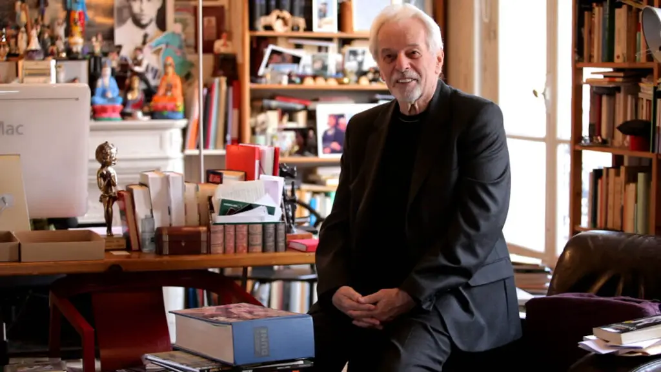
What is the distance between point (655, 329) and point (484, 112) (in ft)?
2.45

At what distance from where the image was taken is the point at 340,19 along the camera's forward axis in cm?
573

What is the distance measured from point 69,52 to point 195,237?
3.17 m

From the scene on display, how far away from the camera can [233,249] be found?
9.55ft

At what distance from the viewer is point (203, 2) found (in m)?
5.86

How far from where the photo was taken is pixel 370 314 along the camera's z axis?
249cm

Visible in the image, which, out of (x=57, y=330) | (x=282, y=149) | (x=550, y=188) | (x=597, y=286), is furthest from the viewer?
(x=282, y=149)

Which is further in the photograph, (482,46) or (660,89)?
(482,46)

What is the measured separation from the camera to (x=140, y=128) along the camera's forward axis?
5543mm

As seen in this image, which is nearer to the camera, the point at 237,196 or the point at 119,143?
the point at 237,196

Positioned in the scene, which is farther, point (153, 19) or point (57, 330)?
point (153, 19)

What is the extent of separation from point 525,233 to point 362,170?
8.87 feet

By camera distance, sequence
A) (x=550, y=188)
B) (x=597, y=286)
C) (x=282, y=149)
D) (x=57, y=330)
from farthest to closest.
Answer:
(x=282, y=149), (x=550, y=188), (x=57, y=330), (x=597, y=286)

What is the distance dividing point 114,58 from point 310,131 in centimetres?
129

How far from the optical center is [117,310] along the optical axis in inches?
118

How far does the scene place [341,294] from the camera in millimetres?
2562

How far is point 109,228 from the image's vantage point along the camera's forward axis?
2.99 metres

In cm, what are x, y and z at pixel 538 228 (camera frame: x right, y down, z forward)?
(114, 23, 507)

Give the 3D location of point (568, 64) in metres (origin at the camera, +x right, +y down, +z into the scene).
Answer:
(1.19, -0.61, 4.62)

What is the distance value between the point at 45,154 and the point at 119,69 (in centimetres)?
282

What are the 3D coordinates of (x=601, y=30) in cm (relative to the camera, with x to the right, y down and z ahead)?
(114, -65, 387)

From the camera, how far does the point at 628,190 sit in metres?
3.75

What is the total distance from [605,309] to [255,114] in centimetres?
364
